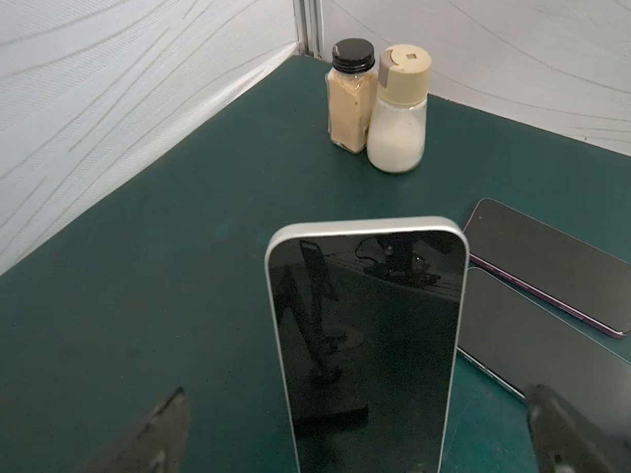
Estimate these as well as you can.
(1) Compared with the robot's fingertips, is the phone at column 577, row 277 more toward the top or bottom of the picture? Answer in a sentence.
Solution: The phone at column 577, row 277 is closer to the top edge than the robot's fingertips.
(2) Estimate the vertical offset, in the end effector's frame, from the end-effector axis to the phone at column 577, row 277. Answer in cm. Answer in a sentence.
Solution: In the gripper's frame, the vertical correction needed to align with the phone at column 577, row 277 is 9.5 centimetres down.
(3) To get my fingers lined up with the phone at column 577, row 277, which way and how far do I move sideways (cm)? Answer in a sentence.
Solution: For the fingers to line up with the phone at column 577, row 277, the hand should shift 19.4 centimetres to the right.
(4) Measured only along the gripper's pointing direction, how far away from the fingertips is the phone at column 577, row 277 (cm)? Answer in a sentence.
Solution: The axial distance from the jaws to the phone at column 577, row 277 is 17.9 centimetres.
